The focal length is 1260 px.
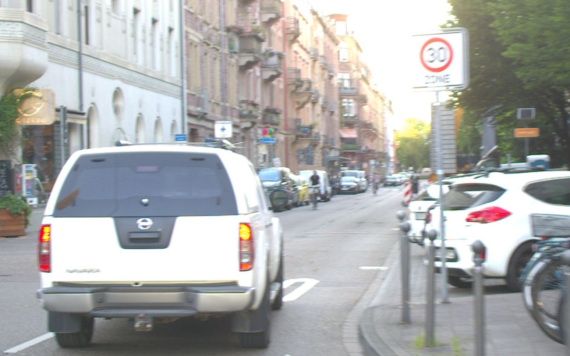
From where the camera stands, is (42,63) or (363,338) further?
(42,63)

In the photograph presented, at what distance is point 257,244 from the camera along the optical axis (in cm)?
981

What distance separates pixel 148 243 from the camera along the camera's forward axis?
382 inches

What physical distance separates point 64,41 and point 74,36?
146 cm

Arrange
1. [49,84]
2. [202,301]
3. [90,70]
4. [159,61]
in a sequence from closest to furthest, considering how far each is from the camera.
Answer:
[202,301]
[49,84]
[90,70]
[159,61]

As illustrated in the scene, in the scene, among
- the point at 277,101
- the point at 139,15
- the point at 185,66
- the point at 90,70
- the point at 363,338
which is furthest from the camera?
the point at 277,101

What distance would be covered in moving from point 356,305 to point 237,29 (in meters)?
49.3

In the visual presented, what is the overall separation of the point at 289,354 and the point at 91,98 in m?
27.6

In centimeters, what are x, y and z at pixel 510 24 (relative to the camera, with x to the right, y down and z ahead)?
(709, -479, 3974)

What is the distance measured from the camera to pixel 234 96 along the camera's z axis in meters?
62.8

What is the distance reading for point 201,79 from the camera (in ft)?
179

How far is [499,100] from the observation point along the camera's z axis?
5148 centimetres

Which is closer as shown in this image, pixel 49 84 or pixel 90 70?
pixel 49 84

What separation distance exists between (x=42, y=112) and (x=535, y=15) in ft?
47.7

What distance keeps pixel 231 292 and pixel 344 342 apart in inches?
85.3

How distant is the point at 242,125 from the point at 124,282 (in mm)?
50138

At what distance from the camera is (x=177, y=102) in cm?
4965

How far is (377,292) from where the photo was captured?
55.6 ft

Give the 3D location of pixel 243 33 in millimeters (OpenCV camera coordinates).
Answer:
(-2099, -7265, 63748)

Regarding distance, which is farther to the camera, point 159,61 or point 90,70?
point 159,61

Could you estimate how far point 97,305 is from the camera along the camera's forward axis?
9652 mm

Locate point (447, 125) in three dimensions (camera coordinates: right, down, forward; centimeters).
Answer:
(925, -294, 7184)

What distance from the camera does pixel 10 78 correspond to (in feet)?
99.2
